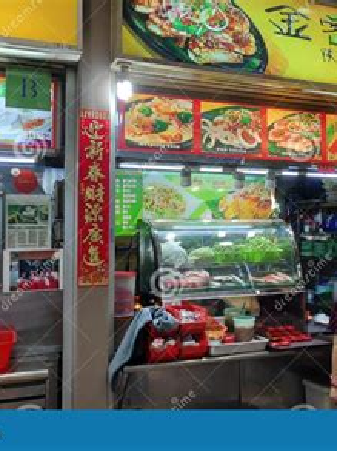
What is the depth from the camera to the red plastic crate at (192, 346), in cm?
341.0
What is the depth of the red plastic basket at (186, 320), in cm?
347.3
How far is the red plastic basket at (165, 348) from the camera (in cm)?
327.2
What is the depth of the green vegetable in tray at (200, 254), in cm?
425.4
